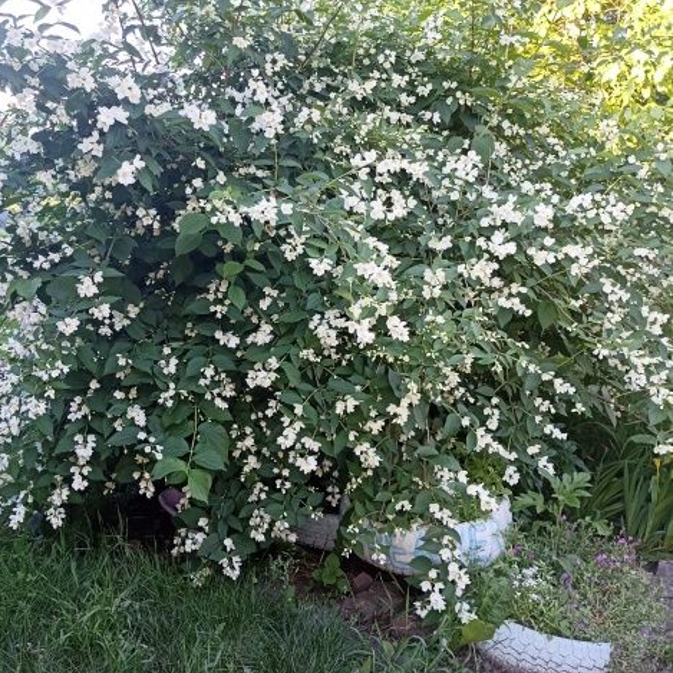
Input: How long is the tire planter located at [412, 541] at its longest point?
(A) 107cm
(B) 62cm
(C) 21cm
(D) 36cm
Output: B
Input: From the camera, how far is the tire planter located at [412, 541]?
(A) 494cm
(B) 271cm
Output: B
